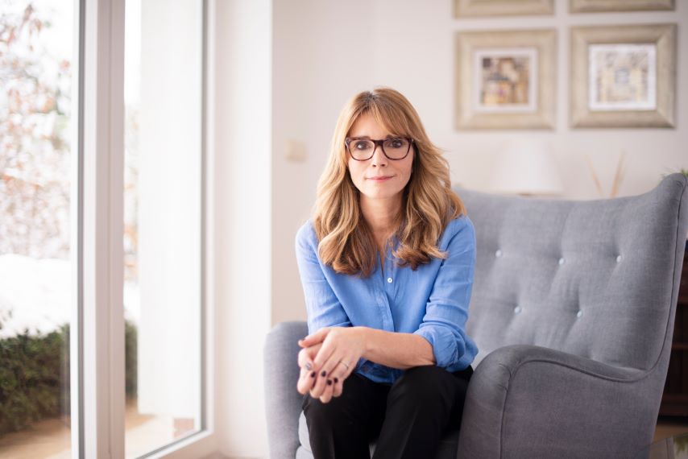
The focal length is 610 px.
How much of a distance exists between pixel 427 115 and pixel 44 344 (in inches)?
85.5

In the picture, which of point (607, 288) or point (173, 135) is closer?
point (607, 288)

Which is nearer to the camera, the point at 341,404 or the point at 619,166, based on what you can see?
the point at 341,404

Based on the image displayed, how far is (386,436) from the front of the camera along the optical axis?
115cm

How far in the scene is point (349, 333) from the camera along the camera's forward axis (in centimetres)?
117

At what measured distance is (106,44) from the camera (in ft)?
5.69

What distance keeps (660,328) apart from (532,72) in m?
1.97

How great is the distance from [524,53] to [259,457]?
229 cm

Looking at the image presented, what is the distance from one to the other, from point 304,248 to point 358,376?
1.11 feet

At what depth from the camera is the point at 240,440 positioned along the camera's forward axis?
2439 mm

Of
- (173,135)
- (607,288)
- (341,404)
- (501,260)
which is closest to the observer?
(341,404)

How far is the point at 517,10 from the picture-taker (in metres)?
3.08

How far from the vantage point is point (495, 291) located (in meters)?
1.87

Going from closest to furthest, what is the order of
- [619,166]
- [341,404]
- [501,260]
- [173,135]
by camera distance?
[341,404], [501,260], [173,135], [619,166]

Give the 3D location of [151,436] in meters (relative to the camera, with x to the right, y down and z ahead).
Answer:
(-0.66, 0.71, 2.09)

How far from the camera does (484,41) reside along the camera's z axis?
3117 mm

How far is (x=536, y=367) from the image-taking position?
122 centimetres

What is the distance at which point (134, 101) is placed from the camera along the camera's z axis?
1972 millimetres

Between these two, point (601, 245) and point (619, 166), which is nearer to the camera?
point (601, 245)

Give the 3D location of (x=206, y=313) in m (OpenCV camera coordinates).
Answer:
(-0.54, 0.33, 2.41)

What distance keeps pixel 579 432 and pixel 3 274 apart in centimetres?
135

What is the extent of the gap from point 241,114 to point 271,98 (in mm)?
139

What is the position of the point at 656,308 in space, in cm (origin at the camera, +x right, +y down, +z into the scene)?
(73, 18, 143)
